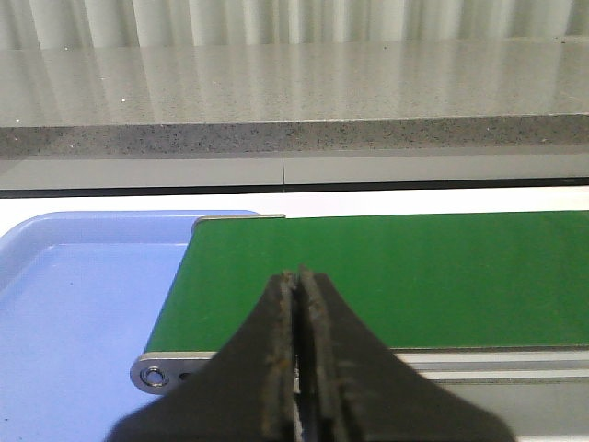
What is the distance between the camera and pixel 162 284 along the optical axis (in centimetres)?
41.7

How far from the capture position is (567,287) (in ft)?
0.955

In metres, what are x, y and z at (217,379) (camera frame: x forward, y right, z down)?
(0.066, -0.011, 0.026)

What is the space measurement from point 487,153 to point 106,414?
47.7 centimetres

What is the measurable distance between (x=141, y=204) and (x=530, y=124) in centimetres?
47.1

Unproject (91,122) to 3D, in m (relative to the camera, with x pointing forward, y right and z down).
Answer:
(0.551, -0.245, -0.096)

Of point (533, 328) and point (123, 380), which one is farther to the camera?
point (123, 380)

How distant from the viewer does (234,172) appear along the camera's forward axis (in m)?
0.575

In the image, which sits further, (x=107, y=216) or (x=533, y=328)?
(x=107, y=216)

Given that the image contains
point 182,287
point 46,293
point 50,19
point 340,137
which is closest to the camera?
point 182,287

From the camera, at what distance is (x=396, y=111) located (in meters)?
0.554

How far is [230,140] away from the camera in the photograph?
0.549 m

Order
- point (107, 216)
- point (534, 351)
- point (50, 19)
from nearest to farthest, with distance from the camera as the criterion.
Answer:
point (534, 351), point (107, 216), point (50, 19)

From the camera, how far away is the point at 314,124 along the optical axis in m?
0.536

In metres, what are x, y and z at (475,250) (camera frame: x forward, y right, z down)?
(0.330, 0.130, 0.035)

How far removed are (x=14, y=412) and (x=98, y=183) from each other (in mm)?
332

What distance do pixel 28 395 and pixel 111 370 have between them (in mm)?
54

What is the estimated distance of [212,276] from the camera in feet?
1.032

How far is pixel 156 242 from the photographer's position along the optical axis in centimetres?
47.5

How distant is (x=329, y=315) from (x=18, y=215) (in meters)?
0.563

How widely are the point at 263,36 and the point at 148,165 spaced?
0.577 m

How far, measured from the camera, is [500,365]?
251 millimetres

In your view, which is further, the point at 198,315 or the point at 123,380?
the point at 123,380
